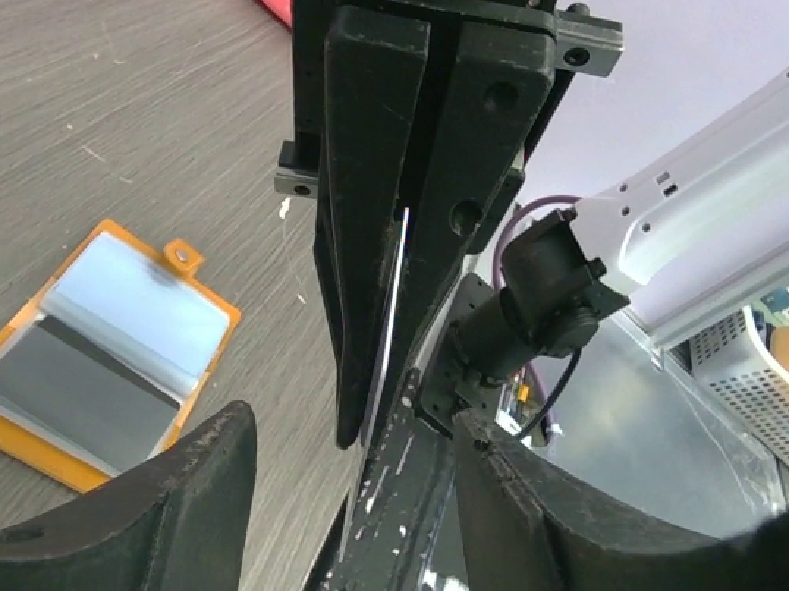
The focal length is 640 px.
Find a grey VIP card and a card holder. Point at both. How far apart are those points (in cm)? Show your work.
Grey VIP card: pixel (57, 379), depth ≈ 31.8 cm
Card holder: pixel (10, 426), depth ≈ 29.6 cm
Gap across the image ≈ 2.4 cm
Depth gap = 31.8 - 29.6 = 2.2 cm
Straight-line distance = √(gap across the image² + depth gap²) = √(2.4² + 2.2²) = 3.3 cm
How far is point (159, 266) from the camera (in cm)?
39.2
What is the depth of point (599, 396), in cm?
65.7
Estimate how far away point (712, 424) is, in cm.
78.8
